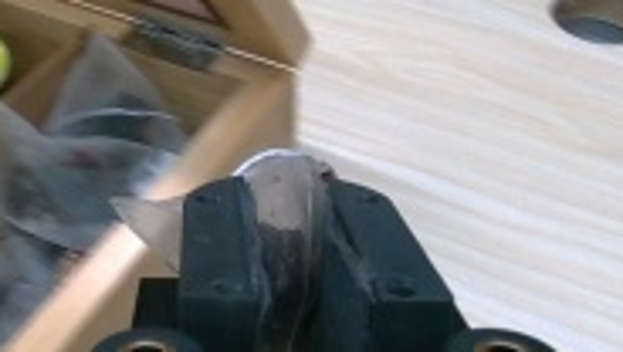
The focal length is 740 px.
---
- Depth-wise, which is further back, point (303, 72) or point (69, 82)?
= point (303, 72)
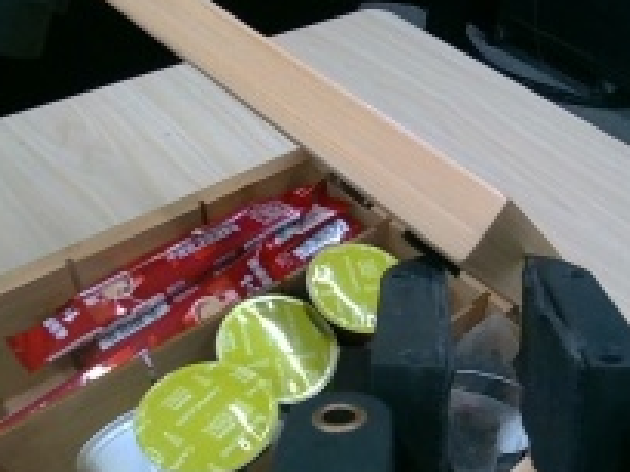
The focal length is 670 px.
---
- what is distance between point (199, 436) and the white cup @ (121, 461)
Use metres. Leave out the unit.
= 0.045
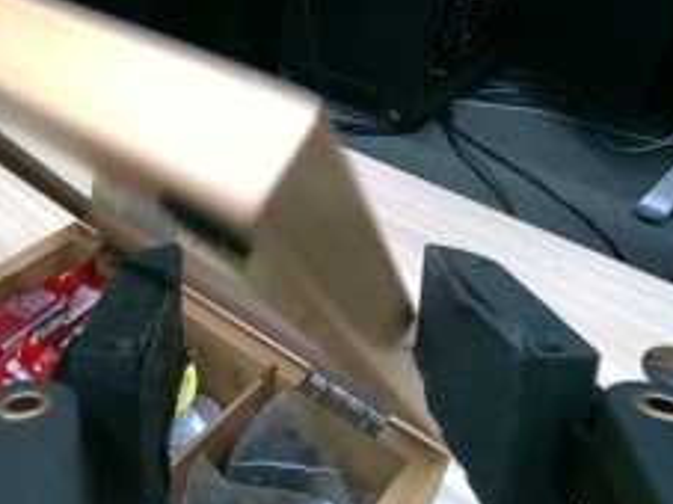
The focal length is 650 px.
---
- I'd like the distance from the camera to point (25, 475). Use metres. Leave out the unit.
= 0.053
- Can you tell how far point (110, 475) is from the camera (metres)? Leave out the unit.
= 0.071
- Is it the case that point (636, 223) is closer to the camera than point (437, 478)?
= No
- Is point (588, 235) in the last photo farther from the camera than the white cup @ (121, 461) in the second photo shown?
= Yes
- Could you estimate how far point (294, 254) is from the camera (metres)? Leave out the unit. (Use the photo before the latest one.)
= 0.338
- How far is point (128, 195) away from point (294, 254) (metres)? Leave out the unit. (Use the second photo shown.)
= 0.192
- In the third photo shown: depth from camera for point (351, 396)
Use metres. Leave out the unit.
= 0.273
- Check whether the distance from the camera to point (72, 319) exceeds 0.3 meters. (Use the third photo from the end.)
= No
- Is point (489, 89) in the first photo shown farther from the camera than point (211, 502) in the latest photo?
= Yes
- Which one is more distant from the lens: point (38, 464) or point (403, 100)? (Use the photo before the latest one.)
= point (403, 100)
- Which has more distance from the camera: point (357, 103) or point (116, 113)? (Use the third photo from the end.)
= point (357, 103)
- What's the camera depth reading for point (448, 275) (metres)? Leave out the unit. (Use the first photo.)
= 0.285
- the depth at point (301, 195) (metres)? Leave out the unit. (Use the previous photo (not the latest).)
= 0.370
